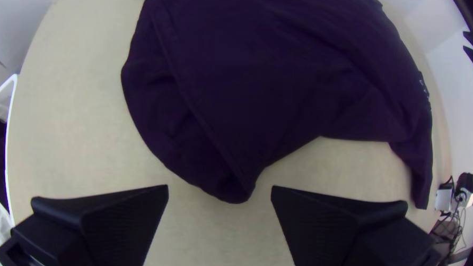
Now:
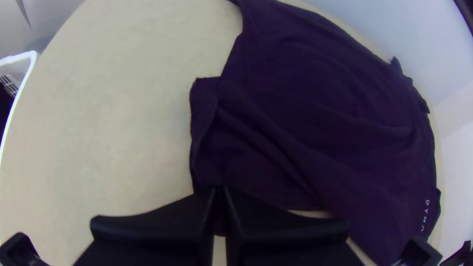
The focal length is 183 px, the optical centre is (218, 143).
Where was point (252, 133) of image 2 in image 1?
[150, 47]
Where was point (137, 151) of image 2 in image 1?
[83, 89]
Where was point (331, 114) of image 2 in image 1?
[220, 13]
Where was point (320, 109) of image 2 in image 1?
[208, 13]
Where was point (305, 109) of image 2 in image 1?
[193, 18]
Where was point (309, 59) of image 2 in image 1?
out of view
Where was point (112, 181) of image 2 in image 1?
[71, 114]
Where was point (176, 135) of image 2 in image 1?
[104, 69]
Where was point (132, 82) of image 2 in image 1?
[78, 55]
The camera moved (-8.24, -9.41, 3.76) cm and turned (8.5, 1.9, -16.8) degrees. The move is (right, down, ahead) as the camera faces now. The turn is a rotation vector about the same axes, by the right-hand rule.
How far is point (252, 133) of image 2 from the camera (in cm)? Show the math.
Match in image 1: (150, 47)
Lens distortion: too large to triangulate
Depth by eye ≈ 15.7 cm
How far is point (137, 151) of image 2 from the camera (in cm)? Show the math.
Match in image 1: (83, 89)
Lens distortion: too large to triangulate
Depth by eye ≈ 14.3 cm
